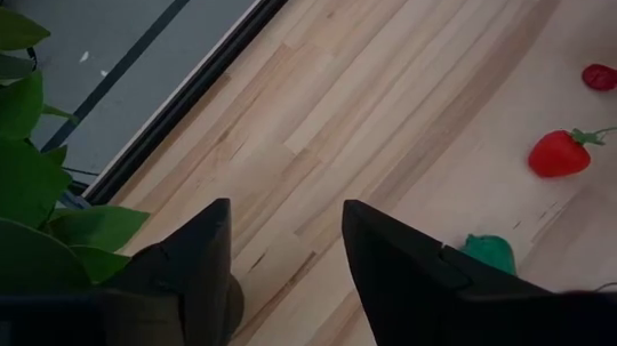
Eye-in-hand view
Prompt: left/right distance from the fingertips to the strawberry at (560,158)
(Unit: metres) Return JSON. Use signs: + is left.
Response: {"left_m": -0.265}

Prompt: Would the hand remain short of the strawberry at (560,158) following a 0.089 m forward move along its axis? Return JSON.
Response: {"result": true}

